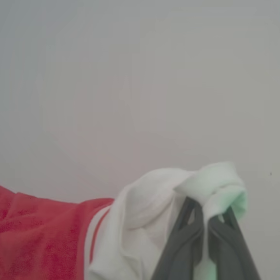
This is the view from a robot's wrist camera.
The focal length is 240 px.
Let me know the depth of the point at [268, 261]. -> 276 millimeters
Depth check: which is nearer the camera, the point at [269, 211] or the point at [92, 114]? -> the point at [269, 211]
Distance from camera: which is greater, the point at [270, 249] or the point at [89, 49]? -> the point at [89, 49]
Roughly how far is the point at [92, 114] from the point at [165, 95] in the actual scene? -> 104 millimeters
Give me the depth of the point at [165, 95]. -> 315 millimeters
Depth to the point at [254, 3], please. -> 269 millimeters
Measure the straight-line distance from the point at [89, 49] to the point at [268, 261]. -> 366 millimeters
